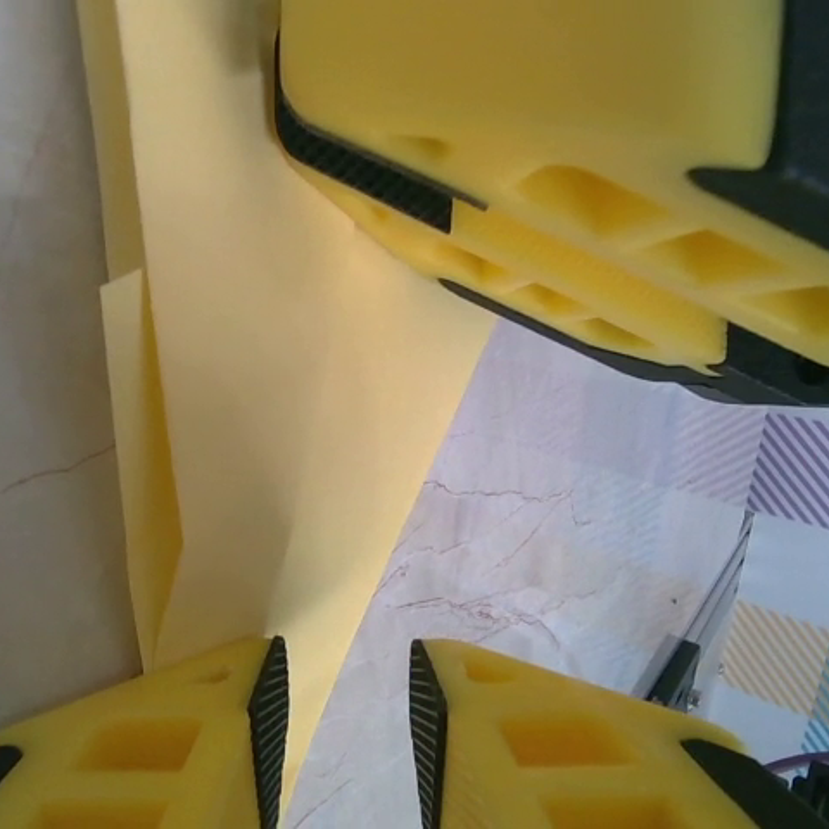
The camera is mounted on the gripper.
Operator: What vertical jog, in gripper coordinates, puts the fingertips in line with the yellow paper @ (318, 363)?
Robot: Up by 4 centimetres.
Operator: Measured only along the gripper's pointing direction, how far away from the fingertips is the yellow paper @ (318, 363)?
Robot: Approximately 2 centimetres.
